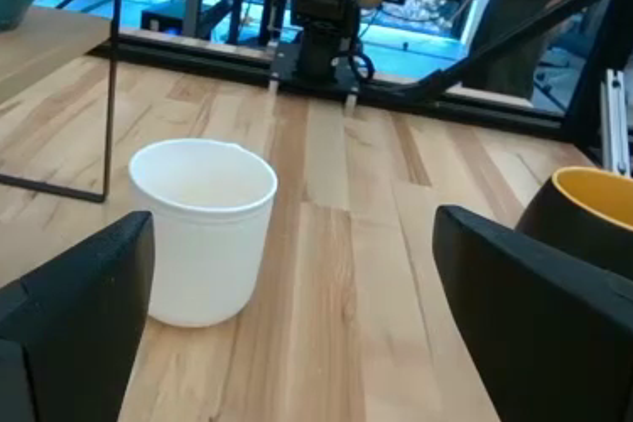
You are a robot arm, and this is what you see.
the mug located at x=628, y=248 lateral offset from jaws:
8.1 inches to the right
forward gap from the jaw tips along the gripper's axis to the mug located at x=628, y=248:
6.5 inches
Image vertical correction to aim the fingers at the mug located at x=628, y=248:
Down
